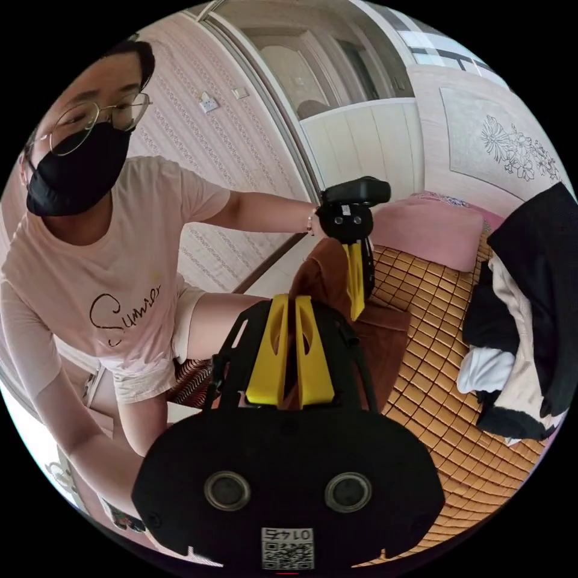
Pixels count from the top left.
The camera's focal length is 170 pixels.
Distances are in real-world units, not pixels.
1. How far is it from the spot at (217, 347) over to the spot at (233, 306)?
12.1 cm
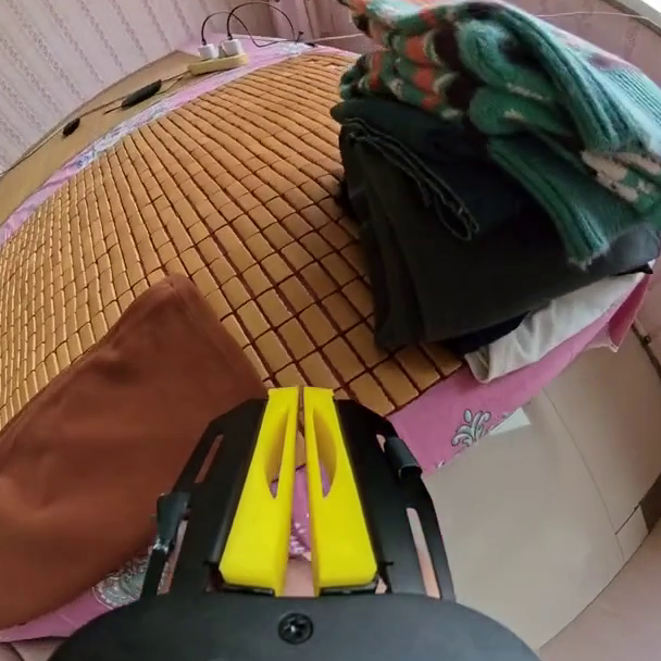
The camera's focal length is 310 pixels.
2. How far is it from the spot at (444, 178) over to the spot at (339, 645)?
22.0 cm
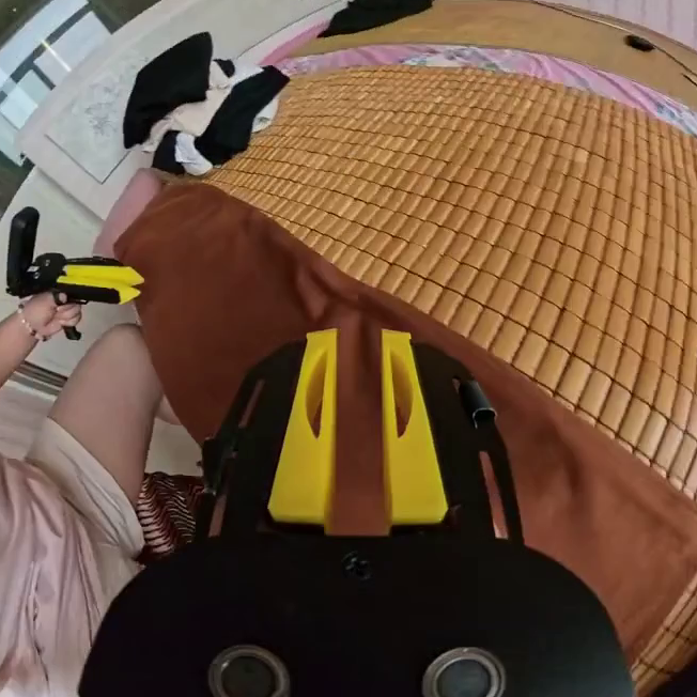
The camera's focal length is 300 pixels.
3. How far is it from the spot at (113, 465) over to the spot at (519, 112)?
83.8 cm
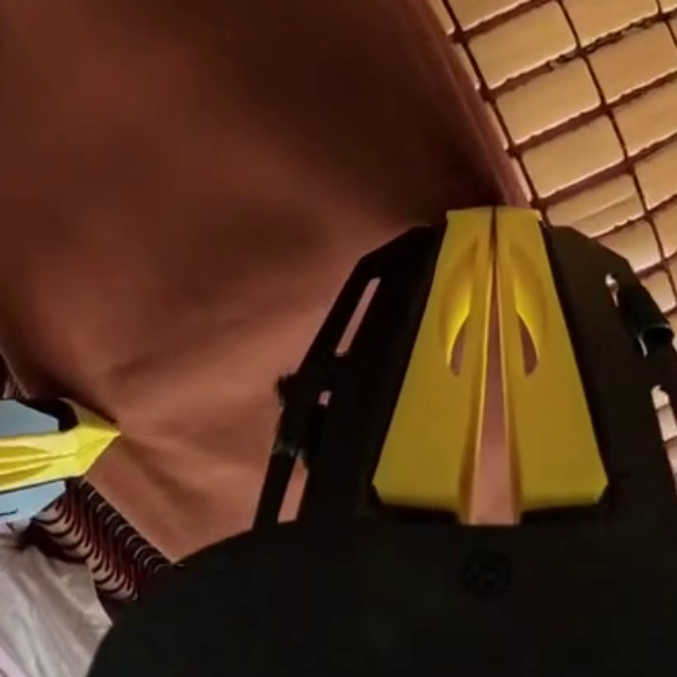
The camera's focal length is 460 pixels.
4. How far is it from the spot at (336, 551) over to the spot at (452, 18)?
15.0 cm
